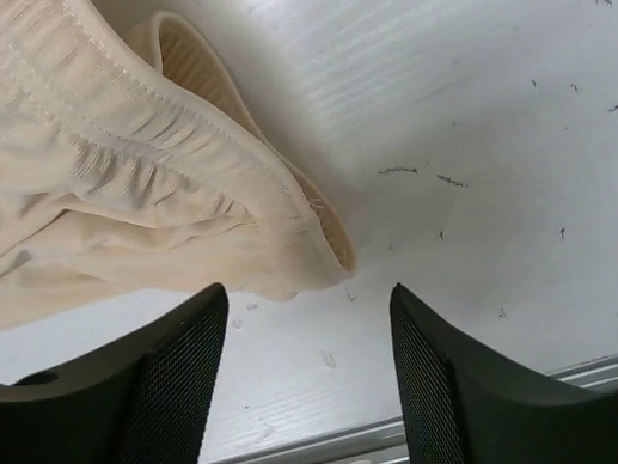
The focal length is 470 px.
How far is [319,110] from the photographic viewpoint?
7.14 inches

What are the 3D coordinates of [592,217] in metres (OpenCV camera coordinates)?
(0.119, -0.006, 0.191)

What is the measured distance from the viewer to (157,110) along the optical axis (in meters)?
0.131

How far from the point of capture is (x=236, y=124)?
0.143m

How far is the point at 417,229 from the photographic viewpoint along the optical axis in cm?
20.4

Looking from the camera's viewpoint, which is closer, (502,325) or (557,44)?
(557,44)

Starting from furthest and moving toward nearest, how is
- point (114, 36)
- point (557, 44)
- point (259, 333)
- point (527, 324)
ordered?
point (259, 333)
point (527, 324)
point (557, 44)
point (114, 36)

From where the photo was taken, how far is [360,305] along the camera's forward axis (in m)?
0.231

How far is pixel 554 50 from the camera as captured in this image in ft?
0.524

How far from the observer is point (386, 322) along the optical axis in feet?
0.769

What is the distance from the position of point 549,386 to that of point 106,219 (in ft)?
0.590

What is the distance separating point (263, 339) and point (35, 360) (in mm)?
145

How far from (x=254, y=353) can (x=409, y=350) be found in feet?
0.501

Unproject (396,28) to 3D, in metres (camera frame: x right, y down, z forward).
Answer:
(0.030, -0.071, 0.163)

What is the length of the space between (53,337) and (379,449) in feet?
0.682

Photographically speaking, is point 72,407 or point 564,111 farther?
point 564,111

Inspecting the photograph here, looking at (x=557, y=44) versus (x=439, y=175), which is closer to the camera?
(x=557, y=44)

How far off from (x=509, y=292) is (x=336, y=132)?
11.2 centimetres

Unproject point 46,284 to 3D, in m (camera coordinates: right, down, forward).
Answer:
(-0.130, 0.026, 0.235)

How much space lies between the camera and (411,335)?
0.115 metres

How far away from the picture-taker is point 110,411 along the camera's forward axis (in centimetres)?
7.2

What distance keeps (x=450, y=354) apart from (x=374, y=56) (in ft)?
0.385

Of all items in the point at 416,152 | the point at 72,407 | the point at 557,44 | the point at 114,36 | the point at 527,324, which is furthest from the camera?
the point at 527,324
